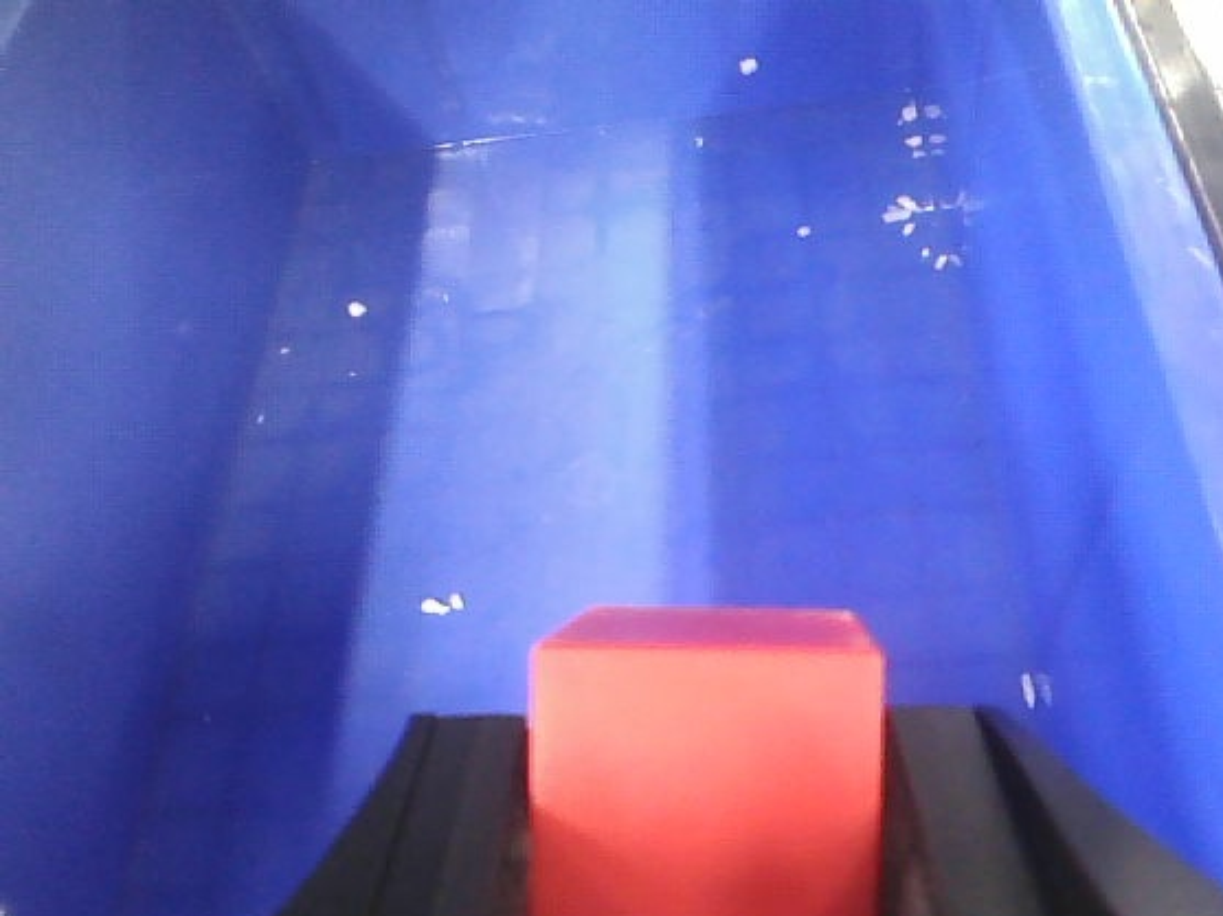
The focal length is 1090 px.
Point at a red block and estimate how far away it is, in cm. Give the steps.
Position in the image: (705, 769)
Edge pixels: (531, 801), (880, 806)
Apparent size = √((880 − 531)² + (806 − 801)²) = 349 px
Real size ≈ 3.3 cm
Distance from the camera = focal length × real size ÷ apparent size = 1090 × 3.3 ÷ 349 = 10.3 cm
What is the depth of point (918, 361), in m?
0.448
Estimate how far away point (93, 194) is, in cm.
38.4
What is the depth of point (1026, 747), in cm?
10.1
